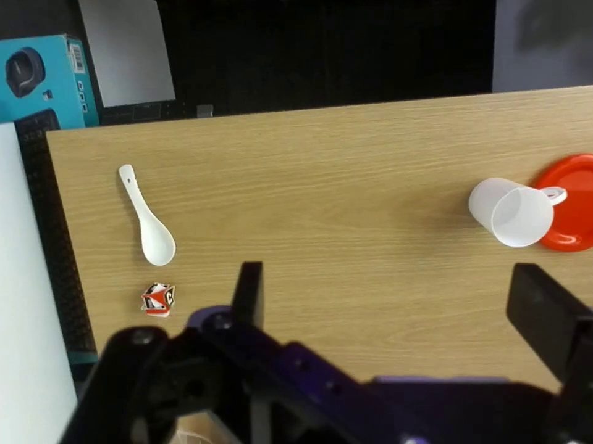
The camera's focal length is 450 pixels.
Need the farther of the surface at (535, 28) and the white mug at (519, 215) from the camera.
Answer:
the surface at (535, 28)
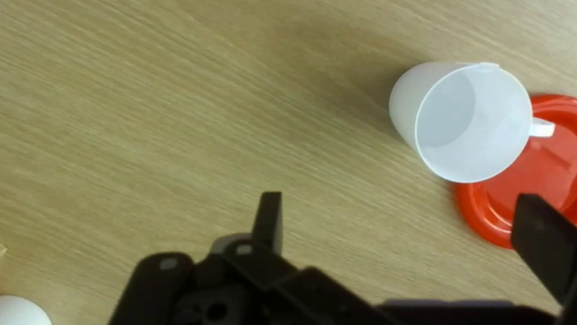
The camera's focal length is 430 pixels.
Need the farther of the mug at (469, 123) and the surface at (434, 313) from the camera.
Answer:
the mug at (469, 123)
